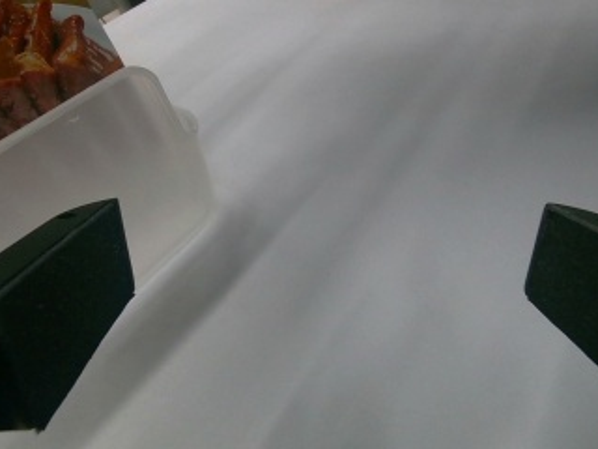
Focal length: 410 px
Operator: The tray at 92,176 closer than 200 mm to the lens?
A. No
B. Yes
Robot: B. Yes
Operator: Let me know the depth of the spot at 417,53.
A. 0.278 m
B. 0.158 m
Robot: A. 0.278 m
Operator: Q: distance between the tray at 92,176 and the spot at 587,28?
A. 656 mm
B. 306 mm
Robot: B. 306 mm
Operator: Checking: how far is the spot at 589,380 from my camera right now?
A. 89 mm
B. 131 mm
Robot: B. 131 mm
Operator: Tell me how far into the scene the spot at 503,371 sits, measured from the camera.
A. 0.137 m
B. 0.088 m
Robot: A. 0.137 m
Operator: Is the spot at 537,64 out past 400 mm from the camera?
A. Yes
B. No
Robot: B. No
